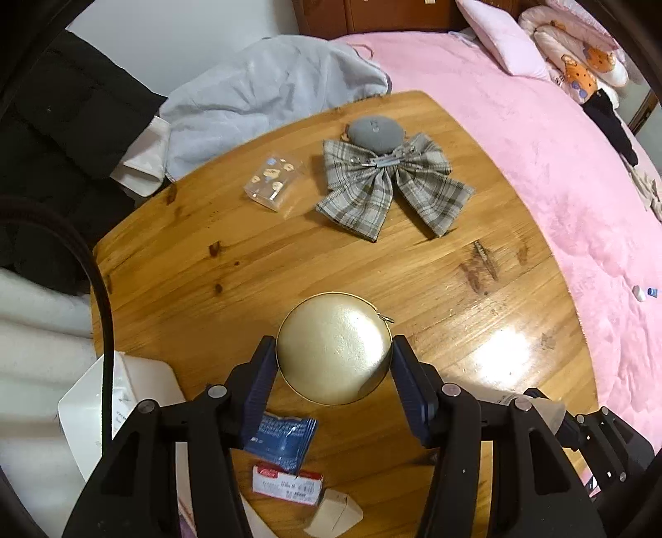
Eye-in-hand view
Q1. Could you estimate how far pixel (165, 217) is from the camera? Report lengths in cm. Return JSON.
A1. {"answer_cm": 29.3}

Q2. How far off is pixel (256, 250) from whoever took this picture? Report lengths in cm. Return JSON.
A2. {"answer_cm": 26.3}

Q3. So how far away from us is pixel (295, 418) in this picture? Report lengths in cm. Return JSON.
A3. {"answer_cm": 20.6}

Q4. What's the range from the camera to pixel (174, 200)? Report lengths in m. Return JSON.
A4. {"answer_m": 0.300}

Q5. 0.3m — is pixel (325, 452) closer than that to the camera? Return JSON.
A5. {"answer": true}

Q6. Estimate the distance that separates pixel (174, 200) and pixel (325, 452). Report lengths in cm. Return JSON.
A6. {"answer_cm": 36.0}

